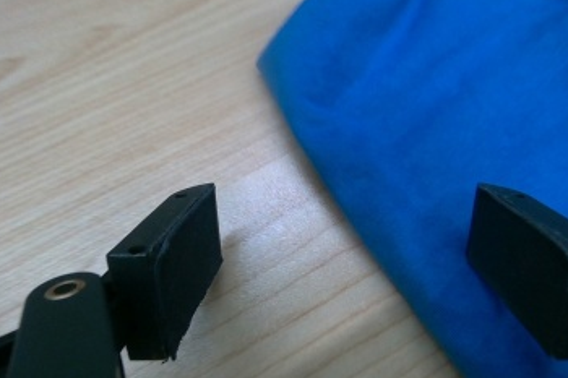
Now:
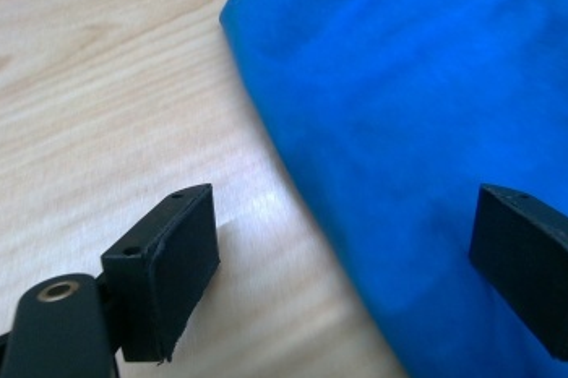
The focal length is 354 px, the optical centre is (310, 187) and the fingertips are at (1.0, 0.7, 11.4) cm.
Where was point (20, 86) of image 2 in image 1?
[33, 82]
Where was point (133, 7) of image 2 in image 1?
[135, 8]
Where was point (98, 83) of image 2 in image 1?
[104, 76]
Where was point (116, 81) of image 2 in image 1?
[120, 74]
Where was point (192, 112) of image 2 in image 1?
[190, 99]
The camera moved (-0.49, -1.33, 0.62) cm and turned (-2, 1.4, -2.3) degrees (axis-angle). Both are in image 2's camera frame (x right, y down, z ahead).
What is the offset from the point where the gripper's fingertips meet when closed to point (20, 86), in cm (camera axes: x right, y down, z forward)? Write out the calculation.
Match in image 1: (33, 82)
Lens distortion: small
With the camera's turn undone = (33, 82) rotated by (2, -1.4, 2.3) degrees = (20, 55)
Parallax in y = 55 - 86 = -31 px
Pixels from centre = 55 - 187 = -132 px
Depth = (focal length * move down - pixels from centre * move ahead) / parallax = (354 * (-1.33) - (-132) * 0.62) / (-31) = (-470.82 - (-81.84)) / (-31) = -388.98 / (-31) = 12.5 cm
Right of the camera: about -10.4 cm
Down from the camera: about -3.6 cm
From the fingertips = (right, down, depth) - fingertips = (-10.4, -3.6, 12.5) - (1.0, 0.7, 11.4) = (-11.4, -4.3, 1.1) cm
Between the fingers? no
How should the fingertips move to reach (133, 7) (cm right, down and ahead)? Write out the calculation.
Match in image 1: (135, 8)
Lens distortion: small
With the camera's turn undone = (135, 8) rotated by (2, -1.4, 2.3) degrees = (128, -17)
Parallax in y = -17 - 7 = -24 px
Pixels from centre = -17 - 187 = -204 px
Depth = (focal length * move down - pixels from centre * move ahead) / parallax = (354 * (-1.33) - (-204) * 0.62) / (-24) = (-470.82 - (-126.48)) / (-24) = -344.34 / (-24) = 14.3 cm
Right of the camera = (x - centre x) * depth / focal length = (133 - 310) * 14.3 / 354 = -7.1 cm
Down from the camera = (y - centre y) * depth / focal length = (7 - 187) * 14.3 / 354 = -7.3 cm
From the fingertips = (right, down, depth) - fingertips = (-7.1, -7.3, 14.3) - (1.0, 0.7, 11.4) = (-8.1, -8.0, 2.9) cm
Between the fingers? no
